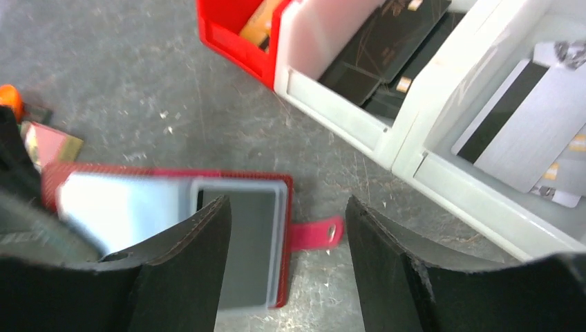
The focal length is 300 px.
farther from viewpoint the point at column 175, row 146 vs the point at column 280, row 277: The point at column 175, row 146
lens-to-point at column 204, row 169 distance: 30cm
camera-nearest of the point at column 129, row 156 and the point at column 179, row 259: The point at column 179, row 259
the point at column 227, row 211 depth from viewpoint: 14cm
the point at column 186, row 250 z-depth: 8cm
